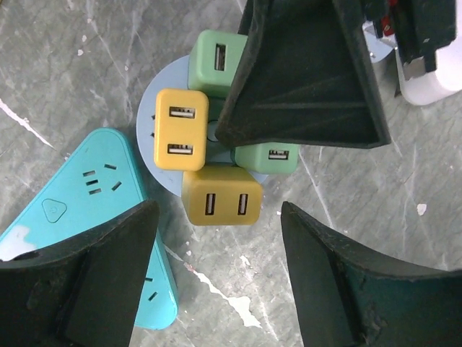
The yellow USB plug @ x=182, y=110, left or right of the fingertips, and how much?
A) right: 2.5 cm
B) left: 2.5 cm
B
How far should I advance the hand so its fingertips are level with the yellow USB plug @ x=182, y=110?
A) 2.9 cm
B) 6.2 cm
A
